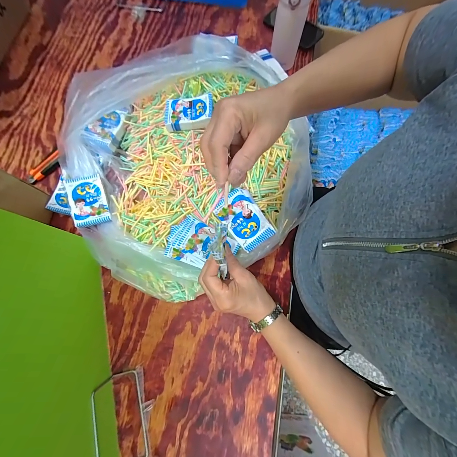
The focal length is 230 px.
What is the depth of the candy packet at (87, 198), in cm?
49.5
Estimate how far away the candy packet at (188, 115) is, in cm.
51.3
